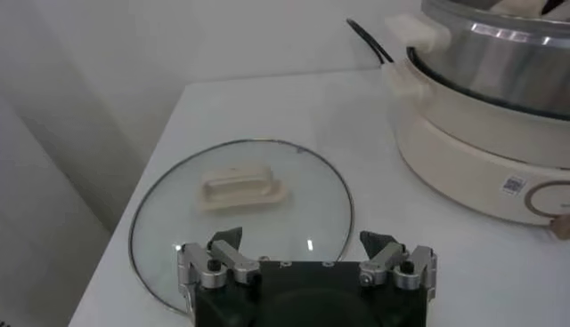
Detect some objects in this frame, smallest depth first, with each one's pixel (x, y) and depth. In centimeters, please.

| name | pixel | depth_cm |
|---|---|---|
| cream electric cooker | [484, 120] | 29.8 |
| glass pot lid | [289, 203] | 38.6 |

